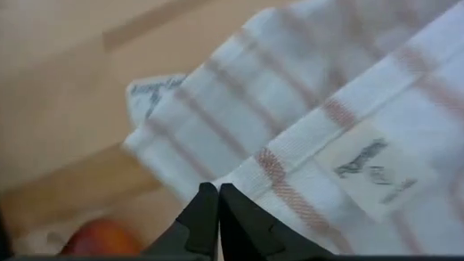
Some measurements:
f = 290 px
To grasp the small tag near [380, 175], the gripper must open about 0.065 meters.
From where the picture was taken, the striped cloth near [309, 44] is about 0.217 meters away.
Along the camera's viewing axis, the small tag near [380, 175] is 0.211 meters out.
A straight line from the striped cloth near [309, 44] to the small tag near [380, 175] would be 0.111 meters long.
